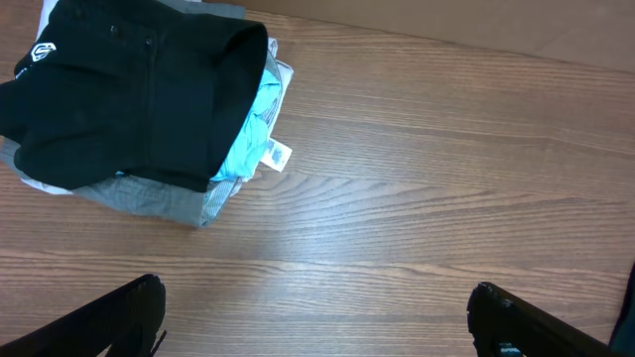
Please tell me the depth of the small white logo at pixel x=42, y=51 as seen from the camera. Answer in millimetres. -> ~302 millimetres
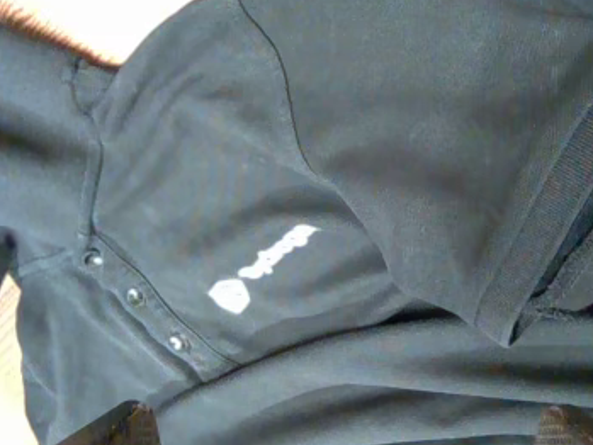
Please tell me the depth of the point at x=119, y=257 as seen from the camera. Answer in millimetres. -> ~354 millimetres
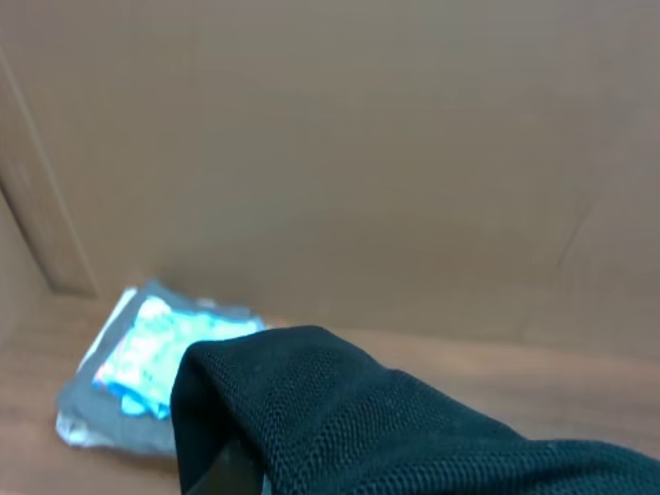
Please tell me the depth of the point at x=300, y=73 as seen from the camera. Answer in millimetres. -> ~553 millimetres
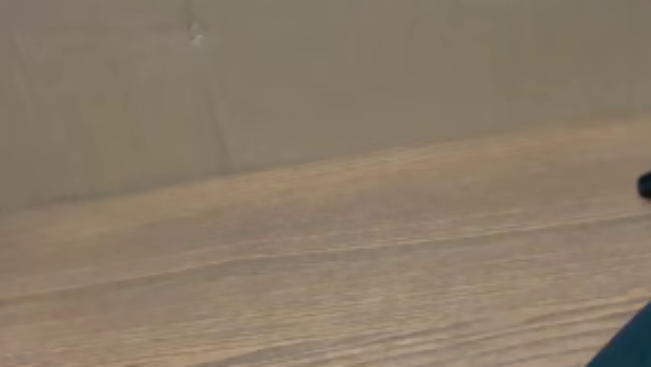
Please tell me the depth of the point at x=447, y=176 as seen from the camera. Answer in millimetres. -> ~570 millimetres
